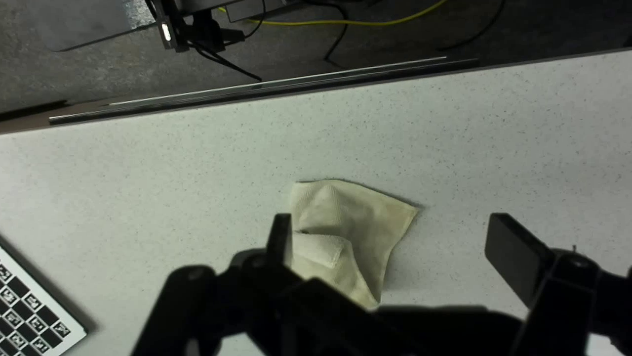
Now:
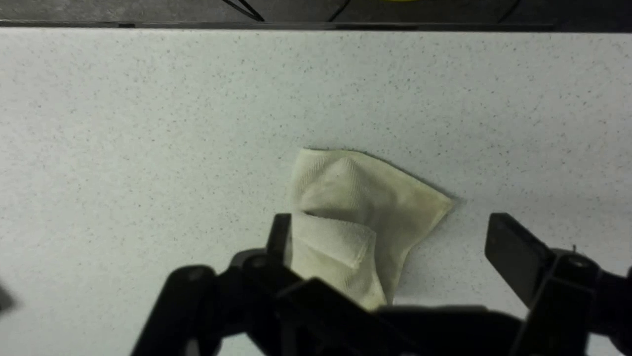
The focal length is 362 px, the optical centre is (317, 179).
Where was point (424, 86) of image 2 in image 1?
[377, 125]
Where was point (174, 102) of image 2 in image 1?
[197, 160]
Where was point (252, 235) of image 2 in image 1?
hidden
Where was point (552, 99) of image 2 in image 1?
[477, 120]
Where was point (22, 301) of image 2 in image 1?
[103, 325]
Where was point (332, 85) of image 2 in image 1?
[309, 133]
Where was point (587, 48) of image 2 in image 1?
[494, 80]
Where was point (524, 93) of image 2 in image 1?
[454, 119]
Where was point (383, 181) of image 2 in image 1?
[360, 199]
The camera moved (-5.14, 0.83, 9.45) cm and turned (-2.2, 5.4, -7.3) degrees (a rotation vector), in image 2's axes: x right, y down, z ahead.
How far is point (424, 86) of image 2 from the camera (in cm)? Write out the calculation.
Same point in image 1: (377, 125)
Lens distortion: small
Without the rotation = (377, 125) rotated by (2.2, -5.4, 7.3) degrees = (350, 117)
Disparity in x = 350 - 424 = -74 px
Pixels from centre = 350 - 317 = 33 px
Depth = (focal length * move right - pixels from centre * move ahead) / disparity = (362 * (-5.14) - 33 * 9.45) / (-74) = (-1860.68 - 311.85) / (-74) = -2172.53 / (-74) = 29.4 cm
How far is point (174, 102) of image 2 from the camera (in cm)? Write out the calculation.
Same point in image 1: (197, 160)
Lens distortion: small
Without the rotation = (197, 160) rotated by (2.2, -5.4, 7.3) degrees = (162, 127)
Disparity in y = 127 - 102 = 25 px
Pixels from centre = 127 - 179 = -52 px
Depth = (focal length * move down - pixels from centre * move ahead) / disparity = (362 * 0.83 - (-52) * 9.45) / 25 = (300.46 - (-491.4)) / 25 = 791.86 / 25 = 31.7 cm
